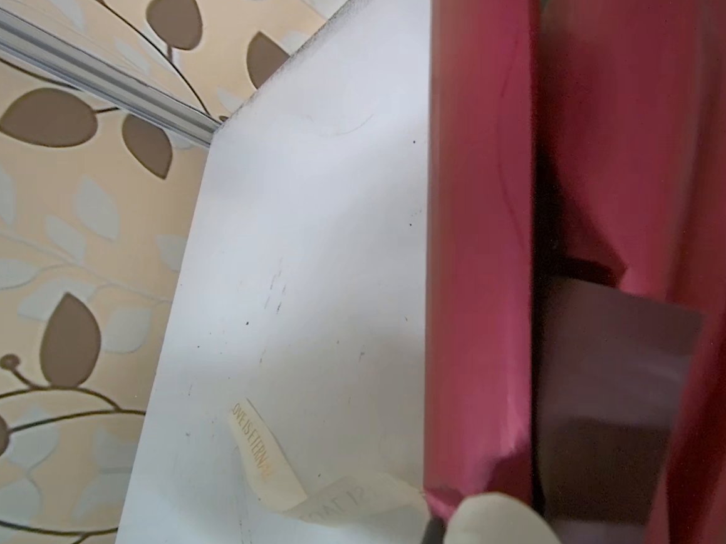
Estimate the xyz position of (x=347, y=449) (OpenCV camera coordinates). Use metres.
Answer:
(-0.007, 0.096, 0.242)

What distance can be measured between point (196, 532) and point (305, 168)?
0.304 m

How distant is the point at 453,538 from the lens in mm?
75

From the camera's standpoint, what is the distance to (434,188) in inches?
4.80

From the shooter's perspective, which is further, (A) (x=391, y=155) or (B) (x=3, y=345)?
(B) (x=3, y=345)

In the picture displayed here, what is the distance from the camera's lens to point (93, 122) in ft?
2.229

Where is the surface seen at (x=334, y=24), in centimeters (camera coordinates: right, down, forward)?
(-2.2, -22.3, 43.5)

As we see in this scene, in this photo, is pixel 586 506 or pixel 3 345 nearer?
pixel 586 506

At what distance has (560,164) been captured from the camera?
10.5cm

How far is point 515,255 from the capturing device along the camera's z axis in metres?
0.101

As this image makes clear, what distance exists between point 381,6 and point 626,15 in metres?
0.304

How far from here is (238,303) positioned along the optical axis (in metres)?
0.438

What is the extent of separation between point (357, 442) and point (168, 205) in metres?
0.583

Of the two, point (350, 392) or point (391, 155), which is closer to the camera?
point (350, 392)

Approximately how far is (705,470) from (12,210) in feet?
2.413

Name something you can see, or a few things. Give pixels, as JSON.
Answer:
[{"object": "ribbon", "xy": [269, 469]}]

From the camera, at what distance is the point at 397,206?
0.265 m

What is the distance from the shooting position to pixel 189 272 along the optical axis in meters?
0.601
